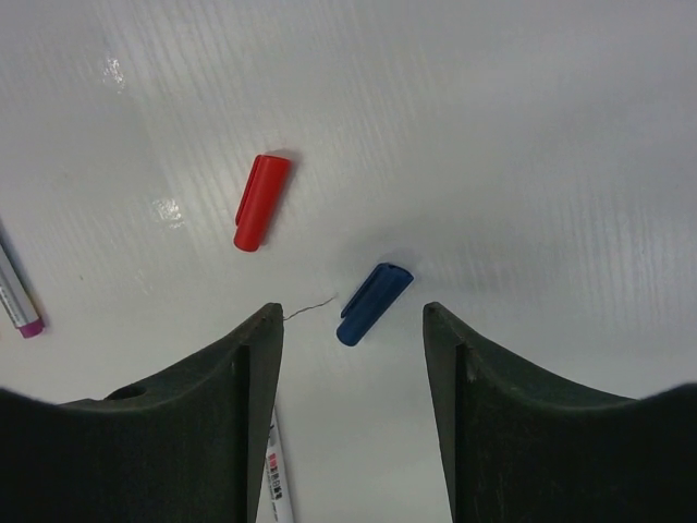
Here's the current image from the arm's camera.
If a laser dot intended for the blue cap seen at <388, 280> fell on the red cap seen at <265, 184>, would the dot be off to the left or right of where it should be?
left
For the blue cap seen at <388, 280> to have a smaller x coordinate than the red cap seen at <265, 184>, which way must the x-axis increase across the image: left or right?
left
